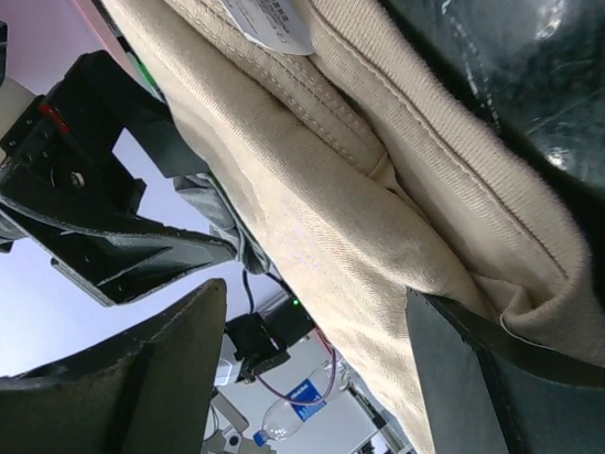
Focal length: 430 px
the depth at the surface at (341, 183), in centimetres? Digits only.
12.0

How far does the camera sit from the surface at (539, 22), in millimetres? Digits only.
60

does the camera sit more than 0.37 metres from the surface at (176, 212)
yes

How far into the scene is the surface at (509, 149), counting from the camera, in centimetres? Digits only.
8.2

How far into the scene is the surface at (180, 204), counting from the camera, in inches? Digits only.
33.2

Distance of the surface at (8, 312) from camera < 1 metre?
yes

